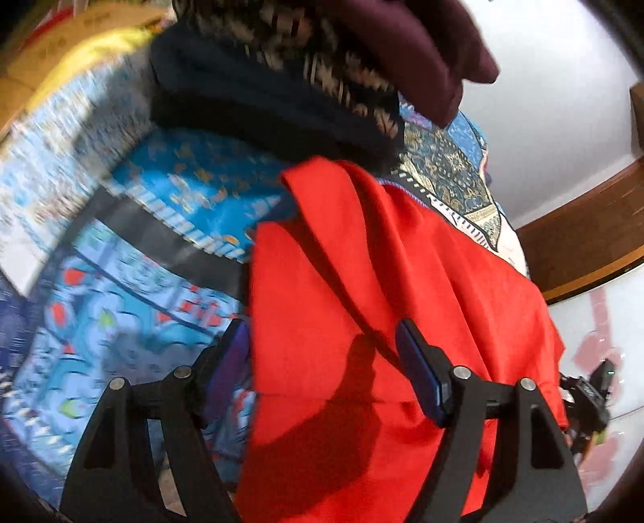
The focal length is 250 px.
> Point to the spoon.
No spoon in view, so I can't say.
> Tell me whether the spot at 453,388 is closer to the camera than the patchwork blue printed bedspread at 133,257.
Yes
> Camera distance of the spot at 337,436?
105 millimetres
